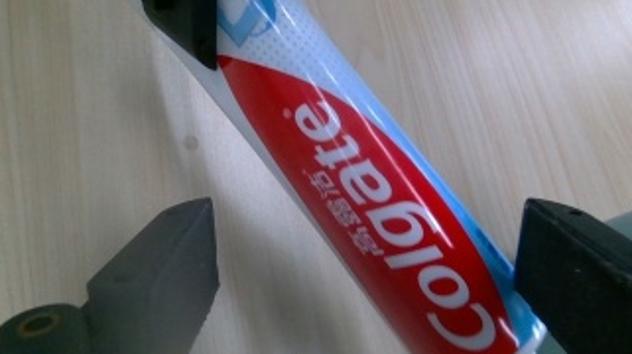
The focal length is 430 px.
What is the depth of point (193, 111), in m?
0.188
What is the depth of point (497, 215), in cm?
23.2
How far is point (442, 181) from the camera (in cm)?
9.2
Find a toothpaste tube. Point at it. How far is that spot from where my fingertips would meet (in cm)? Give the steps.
Where the fingertips would meet: pixel (361, 221), depth ≈ 11.2 cm
Toothpaste tube: pixel (426, 262), depth ≈ 8.6 cm
Ahead = object depth − fingertip depth = 8.6 − 11.2 = -2.6 cm
Right of the fingertips ≈ 1.1 cm
Down from the fingertips ≈ 0.7 cm
Straight-line distance = √(ahead² + right² + down²) = √((-2.6)² + 1.1² + 0.7²) = 2.9 cm
